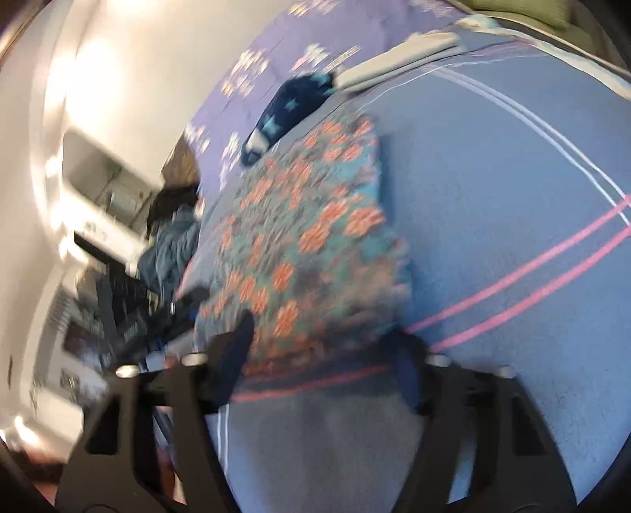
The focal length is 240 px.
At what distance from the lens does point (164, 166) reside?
58.56 inches

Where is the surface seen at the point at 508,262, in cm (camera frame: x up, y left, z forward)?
(-0.6, -8.9, 8.5)

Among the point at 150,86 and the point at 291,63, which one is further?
the point at 150,86

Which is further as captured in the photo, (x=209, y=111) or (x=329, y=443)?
(x=209, y=111)

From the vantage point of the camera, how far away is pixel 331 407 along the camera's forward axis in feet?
0.352

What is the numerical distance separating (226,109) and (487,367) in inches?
56.29

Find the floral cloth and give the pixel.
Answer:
(308, 237)

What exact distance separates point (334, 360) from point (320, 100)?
19.03 inches

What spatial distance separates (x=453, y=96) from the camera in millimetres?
171

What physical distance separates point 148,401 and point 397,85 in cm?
37.0

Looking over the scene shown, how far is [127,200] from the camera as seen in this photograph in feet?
10.142

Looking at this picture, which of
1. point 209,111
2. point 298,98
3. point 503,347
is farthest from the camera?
point 209,111

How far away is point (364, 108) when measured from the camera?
26.8cm

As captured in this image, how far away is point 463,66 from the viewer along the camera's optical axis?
0.631 ft

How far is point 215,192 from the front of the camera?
112.7 cm

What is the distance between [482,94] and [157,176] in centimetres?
223.8

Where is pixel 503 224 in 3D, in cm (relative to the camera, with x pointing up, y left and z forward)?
(1.3, -9.5, 9.6)

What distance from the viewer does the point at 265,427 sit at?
0.409ft
